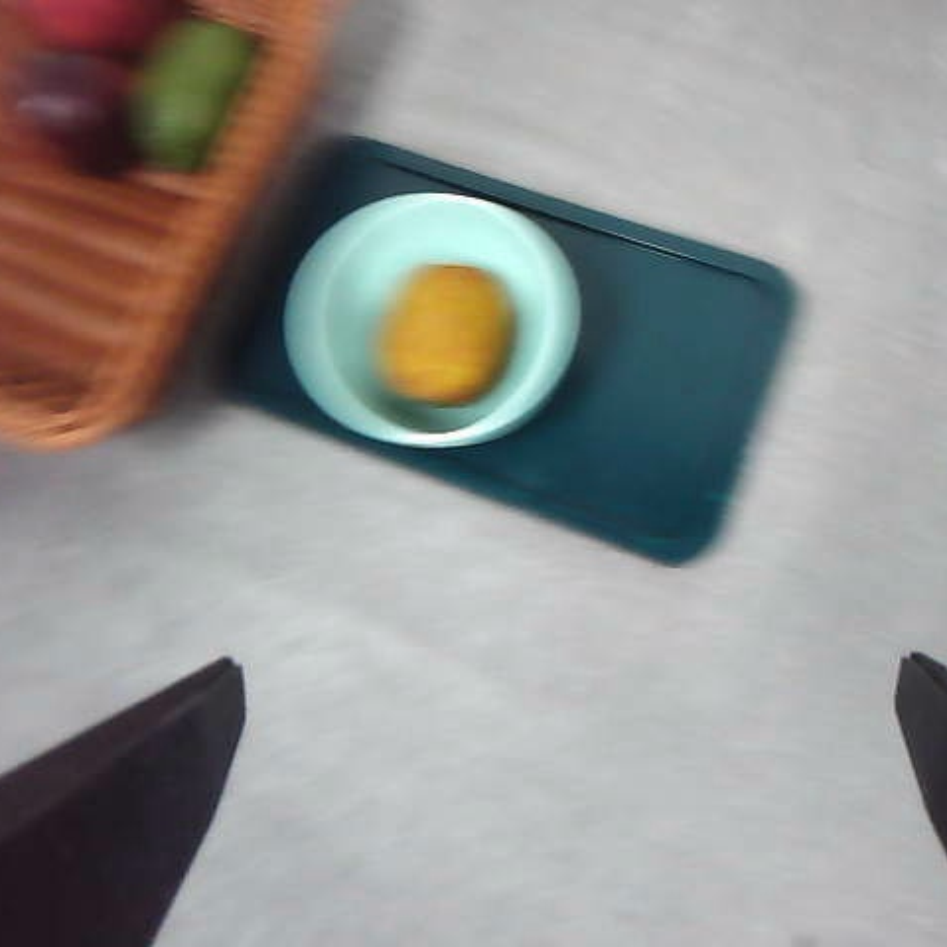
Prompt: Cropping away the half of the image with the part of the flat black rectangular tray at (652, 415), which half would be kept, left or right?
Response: left

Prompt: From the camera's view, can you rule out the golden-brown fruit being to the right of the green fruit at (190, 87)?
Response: no

